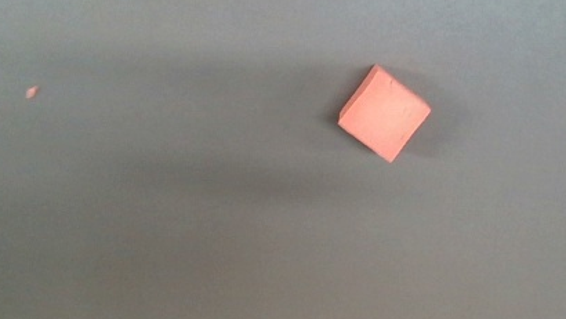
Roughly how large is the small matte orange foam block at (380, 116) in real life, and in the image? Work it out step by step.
Actual size ≈ 6.4 cm
Endpoints: (361, 142), (404, 86)
Apparent size = sqrt((404 - 361)^2 + (142 - 86)^2) = 71 px
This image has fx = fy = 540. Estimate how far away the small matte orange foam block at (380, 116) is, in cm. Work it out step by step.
Distance = focal length * actual size / apparent size = 540 * 6.4 / 71 = 48.7 cm
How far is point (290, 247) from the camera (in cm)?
58.8
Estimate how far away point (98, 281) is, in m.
0.62
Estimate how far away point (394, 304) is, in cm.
60.4
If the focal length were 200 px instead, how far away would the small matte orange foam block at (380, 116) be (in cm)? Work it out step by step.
Distance = focal length * actual size / apparent size = 200 * 6.4 / 71 = 18.0 cm
